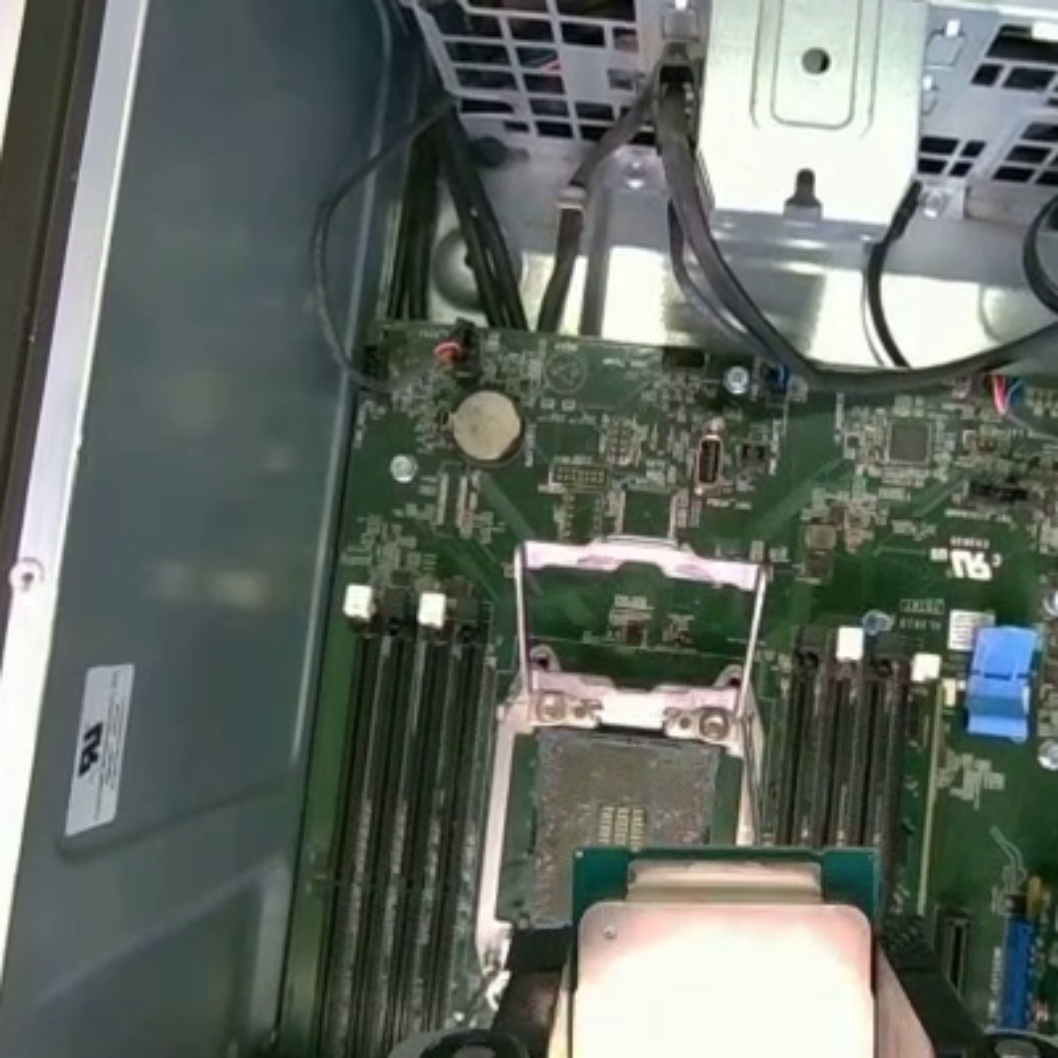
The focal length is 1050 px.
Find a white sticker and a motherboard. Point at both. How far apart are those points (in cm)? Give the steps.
White sticker: pixel (96, 779), depth ~ 19.0 cm
Motherboard: pixel (1051, 668), depth ~ 30.0 cm
Offset across the image ~ 21.5 cm
Depth offset = 30.0 - 19.0 = 11.0 cm
Total distance = sqrt(offset across the image**2 + depth offset**2) = sqrt(21.5**2 + 11.0**2) = 24.2 cm
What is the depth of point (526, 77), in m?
0.29
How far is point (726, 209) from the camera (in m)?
0.23
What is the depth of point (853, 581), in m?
0.30
